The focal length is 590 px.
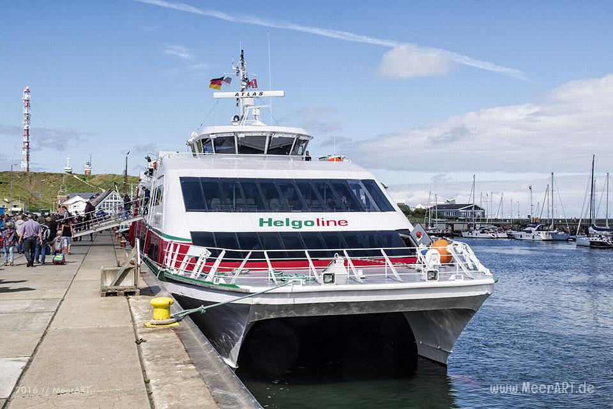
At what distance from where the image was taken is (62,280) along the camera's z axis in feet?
52.3

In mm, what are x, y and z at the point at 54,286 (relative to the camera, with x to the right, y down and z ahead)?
(-6222, 2027, 14680)

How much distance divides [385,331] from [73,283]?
799 cm

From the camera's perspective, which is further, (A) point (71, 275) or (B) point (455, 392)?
(A) point (71, 275)

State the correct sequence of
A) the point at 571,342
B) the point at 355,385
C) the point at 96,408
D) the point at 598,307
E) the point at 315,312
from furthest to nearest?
the point at 598,307
the point at 571,342
the point at 355,385
the point at 315,312
the point at 96,408

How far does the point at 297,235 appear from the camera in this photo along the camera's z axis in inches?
515

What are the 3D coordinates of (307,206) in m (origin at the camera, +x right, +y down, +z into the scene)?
(0.02, 0.04, 13.85)

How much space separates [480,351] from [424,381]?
491cm

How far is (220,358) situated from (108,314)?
146 inches

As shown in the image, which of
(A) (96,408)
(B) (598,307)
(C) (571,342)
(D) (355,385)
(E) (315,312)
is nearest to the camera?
(A) (96,408)

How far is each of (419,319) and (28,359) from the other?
7610 millimetres

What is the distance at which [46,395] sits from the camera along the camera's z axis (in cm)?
653

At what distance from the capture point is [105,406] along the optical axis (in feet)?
20.3

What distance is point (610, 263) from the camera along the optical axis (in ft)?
178

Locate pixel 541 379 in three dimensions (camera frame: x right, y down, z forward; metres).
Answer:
(5.63, 4.19, 14.27)

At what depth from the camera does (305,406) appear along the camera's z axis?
11141 mm

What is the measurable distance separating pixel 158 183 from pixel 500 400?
1055 centimetres

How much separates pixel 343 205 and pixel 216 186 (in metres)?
3.03

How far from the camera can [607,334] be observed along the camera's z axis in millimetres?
19812

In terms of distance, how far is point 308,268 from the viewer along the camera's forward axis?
11.4 meters

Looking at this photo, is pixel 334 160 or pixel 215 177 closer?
pixel 215 177

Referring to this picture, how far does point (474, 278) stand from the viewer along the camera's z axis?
10984 millimetres

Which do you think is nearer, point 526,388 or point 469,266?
point 469,266
